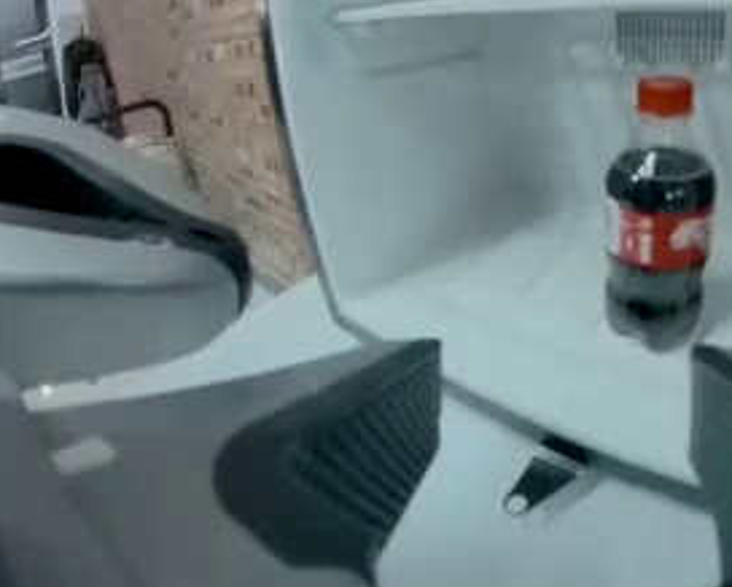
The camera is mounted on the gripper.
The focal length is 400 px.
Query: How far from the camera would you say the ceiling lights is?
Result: I don't see any ceiling lights in this image.
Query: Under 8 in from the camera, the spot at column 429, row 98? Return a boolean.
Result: false
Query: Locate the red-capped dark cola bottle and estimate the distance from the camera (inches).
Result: column 660, row 224, 6.0 in
